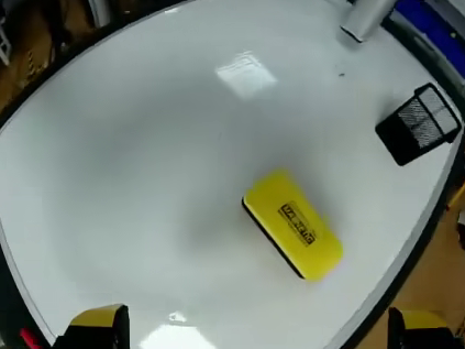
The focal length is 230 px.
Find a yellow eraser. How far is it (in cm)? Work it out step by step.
Position in the image: (278, 205)
Edge pixels: (259, 180), (328, 272)
Size in the image = √((328 − 259)² + (272 − 180)²) = 115 px
Actual size ≈ 11.1 cm
Distance from the camera = focal length × actual size ÷ size in the image = 230 × 11.1 ÷ 115 = 22.2 cm
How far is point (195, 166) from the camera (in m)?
0.239
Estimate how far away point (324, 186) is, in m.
0.261
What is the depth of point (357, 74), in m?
0.320
